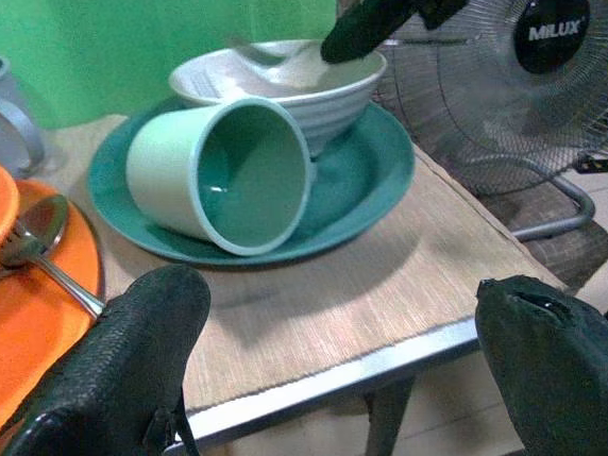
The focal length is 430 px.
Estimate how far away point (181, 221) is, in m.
0.217
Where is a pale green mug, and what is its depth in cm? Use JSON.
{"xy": [221, 174], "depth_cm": 27.2}
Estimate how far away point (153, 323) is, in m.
0.073
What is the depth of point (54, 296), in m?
0.237
